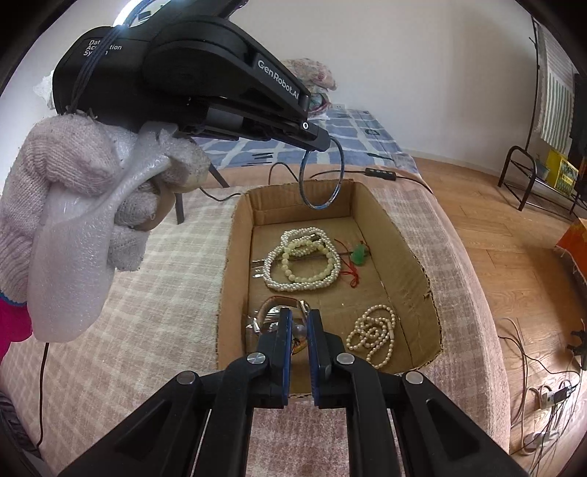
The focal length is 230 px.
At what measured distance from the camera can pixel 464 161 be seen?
128.8cm

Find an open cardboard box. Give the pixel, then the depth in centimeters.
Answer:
[234, 239], 24.0 centimeters

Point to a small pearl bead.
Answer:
[300,330]

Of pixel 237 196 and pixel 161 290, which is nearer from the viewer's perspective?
pixel 161 290

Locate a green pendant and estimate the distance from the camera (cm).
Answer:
[360,254], 27.3 cm

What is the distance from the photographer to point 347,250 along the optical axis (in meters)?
0.285

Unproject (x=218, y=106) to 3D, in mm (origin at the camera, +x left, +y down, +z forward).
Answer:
(35, -68, 83)

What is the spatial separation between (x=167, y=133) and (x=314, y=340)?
4.35 inches

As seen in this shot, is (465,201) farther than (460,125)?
No

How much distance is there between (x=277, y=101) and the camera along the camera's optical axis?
3.15 inches

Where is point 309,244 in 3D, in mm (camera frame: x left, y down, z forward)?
(-18, -14, 278)

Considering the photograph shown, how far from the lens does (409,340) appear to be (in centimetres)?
18.4

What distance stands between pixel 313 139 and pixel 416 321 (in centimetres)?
17.8

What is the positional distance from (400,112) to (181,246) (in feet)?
5.116

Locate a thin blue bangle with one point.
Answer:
(323, 176)

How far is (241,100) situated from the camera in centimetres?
7.8

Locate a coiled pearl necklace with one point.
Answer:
[304, 257]

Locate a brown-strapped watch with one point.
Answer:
[273,308]

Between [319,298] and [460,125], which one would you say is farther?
[460,125]

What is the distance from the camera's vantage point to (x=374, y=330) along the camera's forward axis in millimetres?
199

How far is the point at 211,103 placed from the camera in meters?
0.080

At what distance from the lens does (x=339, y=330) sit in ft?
0.676

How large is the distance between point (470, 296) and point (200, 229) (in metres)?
0.401
